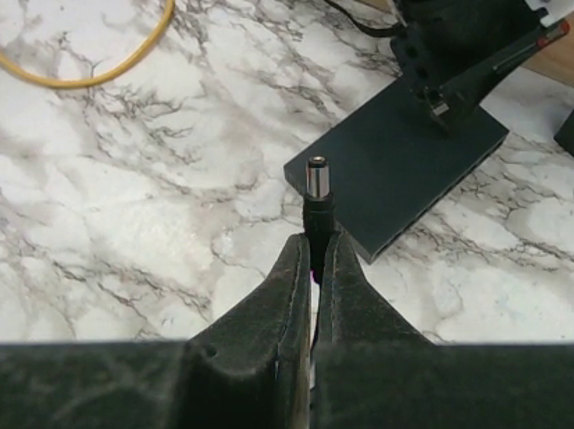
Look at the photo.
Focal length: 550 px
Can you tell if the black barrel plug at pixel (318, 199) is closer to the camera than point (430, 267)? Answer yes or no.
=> Yes
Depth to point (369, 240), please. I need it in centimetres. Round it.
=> Roughly 40 centimetres
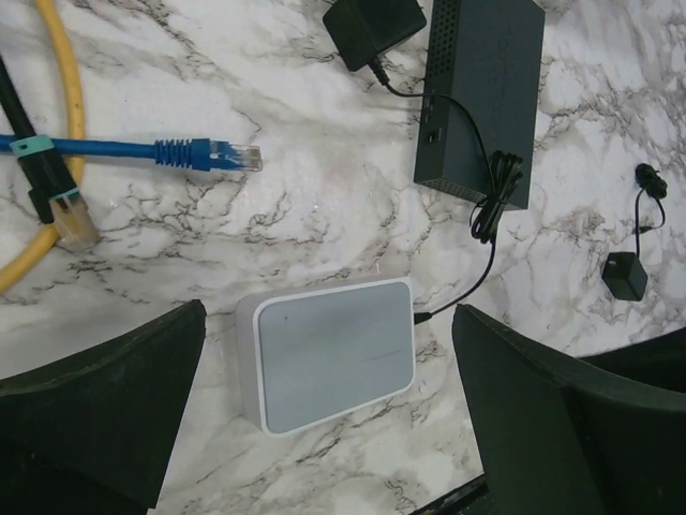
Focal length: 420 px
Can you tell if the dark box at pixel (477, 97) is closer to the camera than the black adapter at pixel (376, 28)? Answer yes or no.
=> No
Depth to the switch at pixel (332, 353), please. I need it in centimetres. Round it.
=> Roughly 22 centimetres
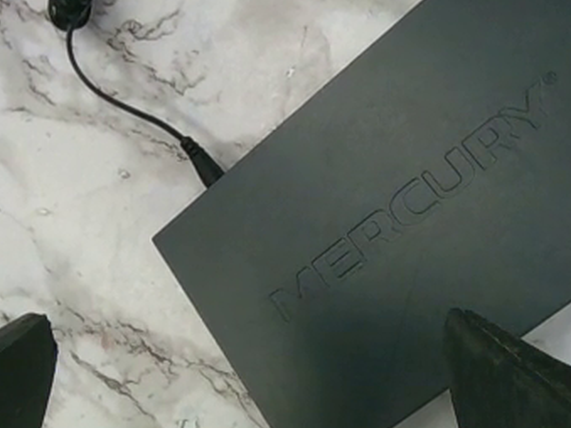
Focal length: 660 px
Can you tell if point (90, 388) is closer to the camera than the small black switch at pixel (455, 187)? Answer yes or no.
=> No
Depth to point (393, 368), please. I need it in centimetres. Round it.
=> Roughly 20 centimetres
